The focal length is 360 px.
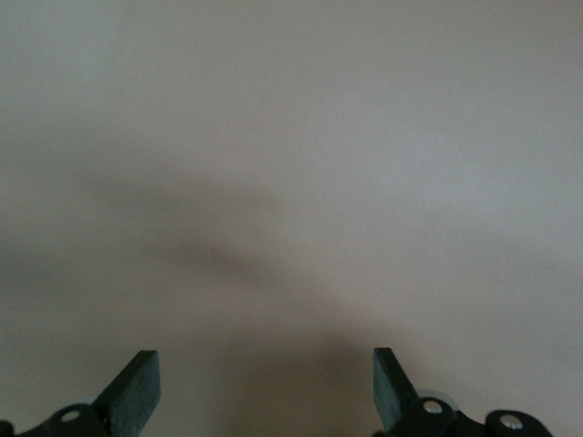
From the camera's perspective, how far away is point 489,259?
1.068 ft

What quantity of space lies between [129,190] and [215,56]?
0.440 ft

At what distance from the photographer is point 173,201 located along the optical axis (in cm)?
31.4

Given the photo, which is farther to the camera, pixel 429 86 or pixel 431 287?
pixel 431 287

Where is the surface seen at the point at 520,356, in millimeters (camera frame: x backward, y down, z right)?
(-340, 131, 217)

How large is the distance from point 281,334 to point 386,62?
0.835 ft

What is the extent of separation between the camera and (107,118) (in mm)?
302

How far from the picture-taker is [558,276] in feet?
1.078

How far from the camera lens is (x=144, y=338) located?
1.092 feet

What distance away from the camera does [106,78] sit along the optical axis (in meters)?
0.297

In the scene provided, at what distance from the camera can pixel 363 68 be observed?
299 mm

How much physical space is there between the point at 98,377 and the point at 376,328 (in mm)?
265

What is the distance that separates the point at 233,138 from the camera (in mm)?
306

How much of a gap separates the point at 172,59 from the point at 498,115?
10.89 inches

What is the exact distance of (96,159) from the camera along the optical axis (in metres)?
0.307

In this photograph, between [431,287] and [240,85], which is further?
[431,287]

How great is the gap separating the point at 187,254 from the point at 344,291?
0.145m

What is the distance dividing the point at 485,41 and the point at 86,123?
1.110 ft

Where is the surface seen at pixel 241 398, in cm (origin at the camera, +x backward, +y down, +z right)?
(-34.3, 17.2, -4.7)

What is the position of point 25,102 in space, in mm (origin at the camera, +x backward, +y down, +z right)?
(-299, -96, -221)
